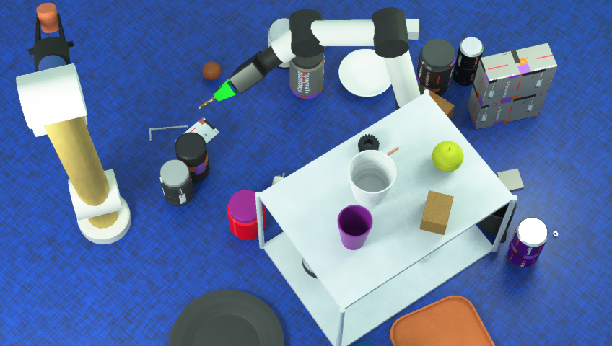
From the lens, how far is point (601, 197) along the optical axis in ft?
8.38

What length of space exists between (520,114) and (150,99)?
835mm

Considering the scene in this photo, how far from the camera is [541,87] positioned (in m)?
2.52

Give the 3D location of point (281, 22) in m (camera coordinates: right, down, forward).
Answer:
(-0.054, -0.337, 2.617)

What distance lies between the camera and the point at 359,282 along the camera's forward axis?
7.153 feet

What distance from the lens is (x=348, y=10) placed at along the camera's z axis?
2.76m

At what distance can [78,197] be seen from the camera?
2.36 metres

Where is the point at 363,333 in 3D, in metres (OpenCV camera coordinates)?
(0.118, 0.330, 2.406)

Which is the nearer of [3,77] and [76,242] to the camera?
[76,242]

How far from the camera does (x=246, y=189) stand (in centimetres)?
244.5

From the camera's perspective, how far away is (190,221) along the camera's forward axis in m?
2.52

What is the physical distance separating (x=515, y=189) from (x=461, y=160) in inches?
13.90

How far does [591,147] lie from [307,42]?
0.73 m

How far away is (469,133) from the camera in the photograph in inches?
103.19

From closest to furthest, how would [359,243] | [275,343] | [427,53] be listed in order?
1. [359,243]
2. [275,343]
3. [427,53]

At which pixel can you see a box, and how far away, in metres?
[436, 213], 2.193 metres

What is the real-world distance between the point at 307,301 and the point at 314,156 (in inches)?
13.59

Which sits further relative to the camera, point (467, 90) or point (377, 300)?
point (467, 90)
